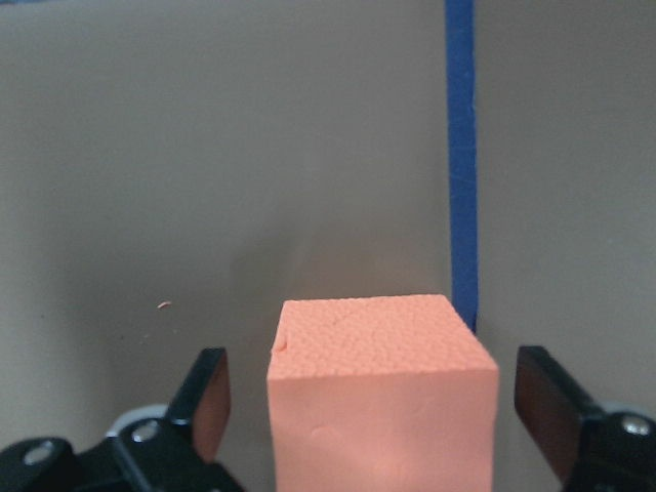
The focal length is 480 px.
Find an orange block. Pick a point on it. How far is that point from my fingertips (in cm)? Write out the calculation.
Where the fingertips would meet: pixel (370, 360), depth ≈ 15.9 cm
Orange block: pixel (383, 384), depth ≈ 12.3 cm
Ahead = object depth - fingertip depth = 12.3 - 15.9 = -3.6 cm
Right of the fingertips ≈ 0.1 cm
Down from the fingertips ≈ -0.3 cm
Straight-line distance = √(ahead² + right² + down²) = √((-3.6)² + 0.1² + (-0.3)²) = 3.6 cm
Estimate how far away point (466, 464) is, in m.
0.128
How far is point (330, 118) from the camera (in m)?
0.167
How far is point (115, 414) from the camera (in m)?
0.188
